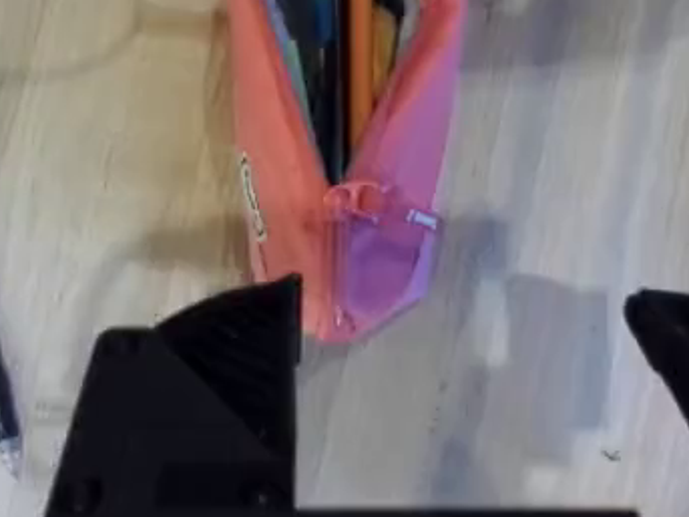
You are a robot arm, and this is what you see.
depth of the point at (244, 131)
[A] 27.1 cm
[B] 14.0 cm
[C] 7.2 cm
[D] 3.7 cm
A
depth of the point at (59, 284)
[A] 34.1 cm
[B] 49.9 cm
A
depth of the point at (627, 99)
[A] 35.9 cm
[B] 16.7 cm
A
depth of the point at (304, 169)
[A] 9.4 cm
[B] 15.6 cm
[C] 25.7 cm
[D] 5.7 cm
C
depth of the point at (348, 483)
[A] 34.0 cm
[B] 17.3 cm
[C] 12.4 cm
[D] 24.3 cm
A
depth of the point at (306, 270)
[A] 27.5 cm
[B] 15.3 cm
A
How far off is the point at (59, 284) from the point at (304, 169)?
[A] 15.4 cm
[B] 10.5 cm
A
